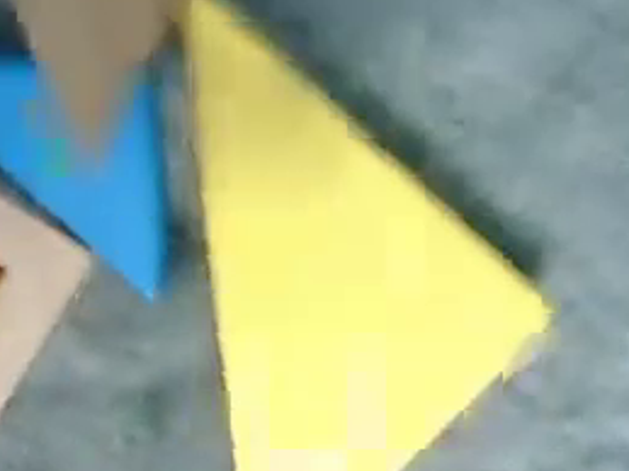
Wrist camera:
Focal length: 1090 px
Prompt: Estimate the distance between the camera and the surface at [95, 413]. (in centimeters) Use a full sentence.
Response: Seen from the camera, the surface at [95, 413] lies at a depth of 18.1 cm.

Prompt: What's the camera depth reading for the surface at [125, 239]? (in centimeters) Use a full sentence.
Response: From where the picture was taken, the surface at [125, 239] is about 16.0 cm away.

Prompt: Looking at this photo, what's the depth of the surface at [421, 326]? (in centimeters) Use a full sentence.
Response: The z-distance from the camera to the surface at [421, 326] is 16.2 cm.

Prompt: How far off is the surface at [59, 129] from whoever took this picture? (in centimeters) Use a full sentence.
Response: As far as I can tell, the surface at [59, 129] is 15.5 cm from the camera.

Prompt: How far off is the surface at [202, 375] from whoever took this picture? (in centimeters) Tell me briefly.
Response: The surface at [202, 375] is at a depth of 17.7 cm.

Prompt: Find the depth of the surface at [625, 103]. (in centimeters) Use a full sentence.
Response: In this image, the depth of the surface at [625, 103] is roughly 15.7 cm.

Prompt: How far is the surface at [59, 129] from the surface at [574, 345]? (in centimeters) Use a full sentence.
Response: The estimated distance from the surface at [574, 345] to the surface at [59, 129] is 8.3 cm.

